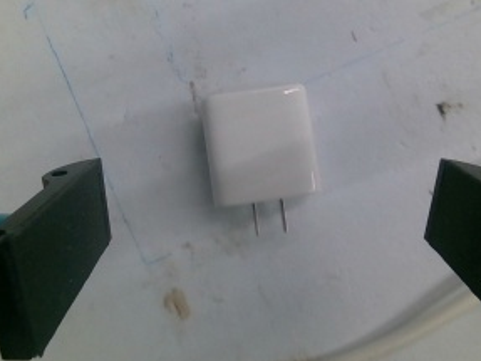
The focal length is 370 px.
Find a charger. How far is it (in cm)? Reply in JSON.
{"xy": [262, 146], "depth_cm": 16.2}
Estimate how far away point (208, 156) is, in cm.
16.6
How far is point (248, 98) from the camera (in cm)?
16.2
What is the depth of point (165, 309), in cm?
17.9
